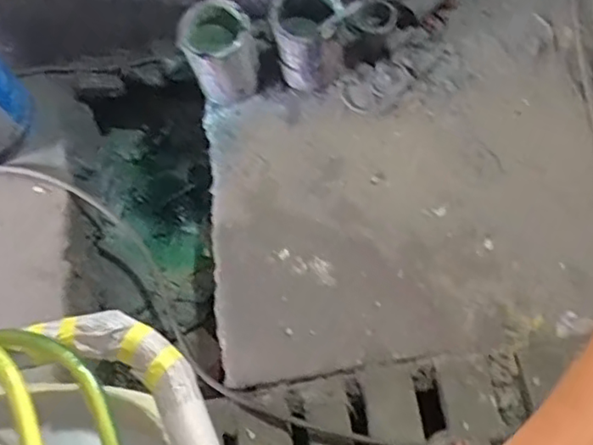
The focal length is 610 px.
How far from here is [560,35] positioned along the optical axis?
1.641m

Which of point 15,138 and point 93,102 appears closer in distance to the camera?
point 15,138

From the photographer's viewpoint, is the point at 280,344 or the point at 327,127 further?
the point at 327,127

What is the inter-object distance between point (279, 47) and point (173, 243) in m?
0.633

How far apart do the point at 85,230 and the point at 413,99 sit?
923mm

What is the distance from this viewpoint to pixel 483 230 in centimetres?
142.4

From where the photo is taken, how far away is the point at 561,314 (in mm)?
1333

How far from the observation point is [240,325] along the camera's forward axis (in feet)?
4.462

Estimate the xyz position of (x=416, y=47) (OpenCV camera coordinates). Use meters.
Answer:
(0.325, -0.477, 1.651)

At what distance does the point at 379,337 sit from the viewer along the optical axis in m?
1.347

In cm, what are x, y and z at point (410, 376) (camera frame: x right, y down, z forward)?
(24.6, 33.5, 131.4)

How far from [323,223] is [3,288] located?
2.637 feet

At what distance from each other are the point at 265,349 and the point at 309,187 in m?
0.400

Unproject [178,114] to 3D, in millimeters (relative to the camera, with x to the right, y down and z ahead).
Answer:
(-348, -318, 1800)

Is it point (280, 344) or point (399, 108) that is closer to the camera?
point (280, 344)

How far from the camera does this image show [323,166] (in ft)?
4.901

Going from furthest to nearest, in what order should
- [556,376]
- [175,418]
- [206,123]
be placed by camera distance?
[206,123] → [556,376] → [175,418]

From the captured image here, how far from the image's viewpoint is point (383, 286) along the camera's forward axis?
54.57 inches

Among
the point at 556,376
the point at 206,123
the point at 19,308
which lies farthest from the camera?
the point at 206,123

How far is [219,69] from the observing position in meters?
1.502

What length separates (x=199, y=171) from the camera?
1854 mm

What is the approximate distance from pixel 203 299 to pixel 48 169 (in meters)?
0.530

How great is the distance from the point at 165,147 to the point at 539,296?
1.137 m
